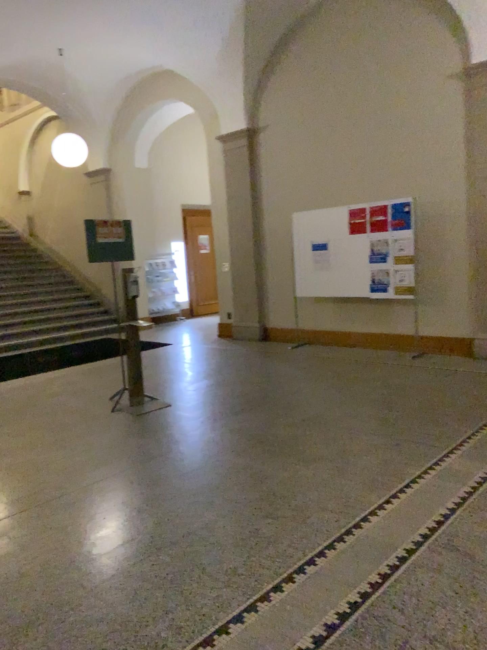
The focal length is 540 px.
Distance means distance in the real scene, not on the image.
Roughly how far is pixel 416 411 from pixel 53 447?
2.89m

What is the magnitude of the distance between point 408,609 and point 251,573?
662mm

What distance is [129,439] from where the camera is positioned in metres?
4.24

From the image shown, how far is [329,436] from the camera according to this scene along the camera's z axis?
4012 mm

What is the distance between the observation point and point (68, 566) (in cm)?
252

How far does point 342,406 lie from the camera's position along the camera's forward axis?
4.73 metres

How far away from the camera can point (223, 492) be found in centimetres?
319

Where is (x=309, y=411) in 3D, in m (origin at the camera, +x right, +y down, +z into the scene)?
(0.58, 0.80, 4.66)

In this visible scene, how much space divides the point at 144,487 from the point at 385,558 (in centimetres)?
154

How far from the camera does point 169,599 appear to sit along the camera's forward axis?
222cm

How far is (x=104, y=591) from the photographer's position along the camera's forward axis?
7.56ft

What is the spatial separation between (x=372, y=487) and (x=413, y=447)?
27.4 inches

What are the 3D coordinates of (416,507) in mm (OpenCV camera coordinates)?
(894, 978, 2789)

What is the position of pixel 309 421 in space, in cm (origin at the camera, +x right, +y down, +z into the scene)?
(54, 84, 439)

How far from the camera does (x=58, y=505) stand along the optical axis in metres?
3.16

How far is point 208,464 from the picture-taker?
11.9ft

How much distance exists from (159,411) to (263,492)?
6.48 ft
